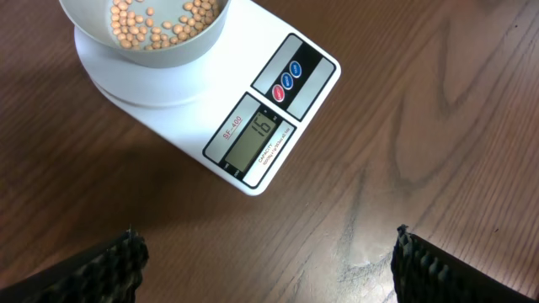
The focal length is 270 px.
i wonder if the display @ 258,130 is wider than 40 millimeters
Nope.

Tell me how far into the scene the display @ 258,130 sits, measured from the camera. [mm] A rough figure will do. Just the number.
240

Please, the length of the display @ 258,130? [mm] A rough figure will do. Just the number.
53

Where along the depth axis is the white scale @ 231,104, counting from the camera? [mm] A rough figure will do. Just the number.
238

